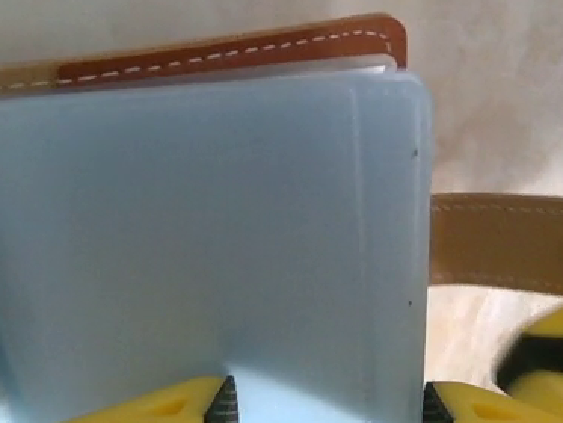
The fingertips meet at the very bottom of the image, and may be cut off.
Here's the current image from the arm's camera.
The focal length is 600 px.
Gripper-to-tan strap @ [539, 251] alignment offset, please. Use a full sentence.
The in-plane displacement between the gripper axis and the tan strap @ [539, 251] amounts to 4.0 cm to the right and 1.2 cm up.

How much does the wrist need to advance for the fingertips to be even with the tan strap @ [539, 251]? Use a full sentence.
Only counting the approach direction, the tan strap @ [539, 251] is forward of the fingertip plane by 2.8 cm.

